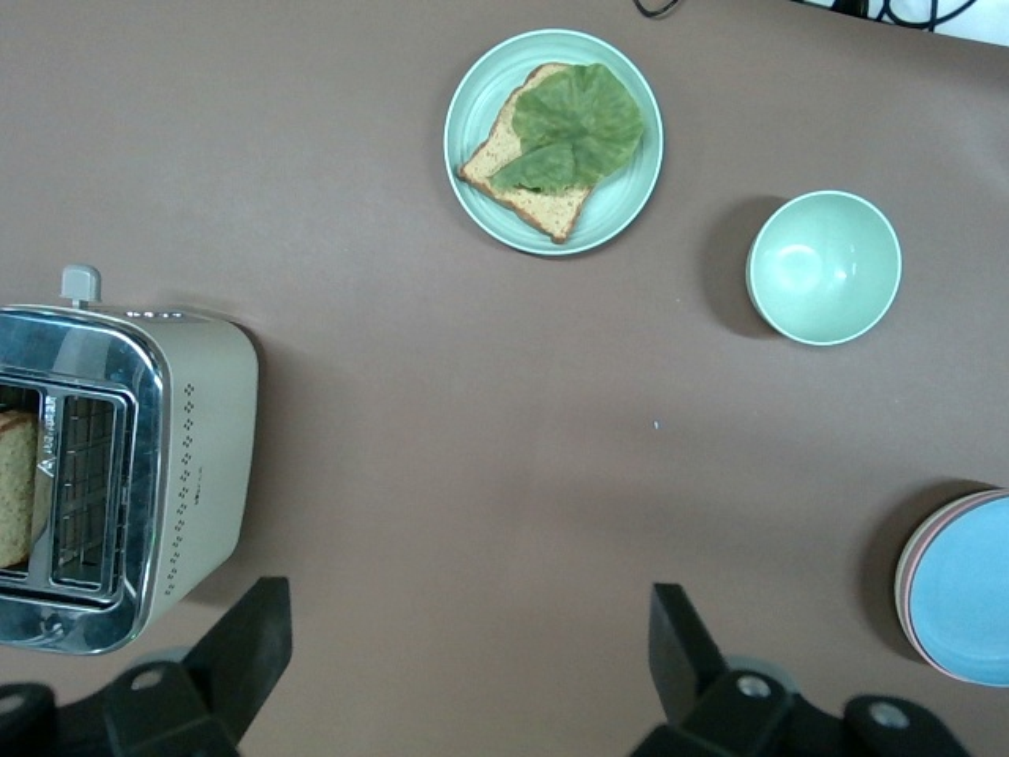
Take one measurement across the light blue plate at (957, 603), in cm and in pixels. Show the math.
Physical span: about 16.1 cm
Edges: (958, 516), (958, 677)
Span in pixels = 677 - 516 = 161 px
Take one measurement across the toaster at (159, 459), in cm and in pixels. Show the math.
Physical span: about 17.1 cm
Edges: (33, 459), (249, 459)
Span in pixels = 249 - 33 = 216 px
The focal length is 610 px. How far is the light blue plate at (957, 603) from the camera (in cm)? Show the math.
Distance from the camera = focal length * physical span / span in pixels = 610 * 16.1 / 161 = 61.0 cm
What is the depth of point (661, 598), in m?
0.14
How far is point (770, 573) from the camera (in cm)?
62.0
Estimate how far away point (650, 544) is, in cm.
61.6
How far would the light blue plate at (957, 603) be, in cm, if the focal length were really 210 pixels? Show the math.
Distance from the camera = focal length * physical span / span in pixels = 210 * 16.1 / 161 = 21.0 cm
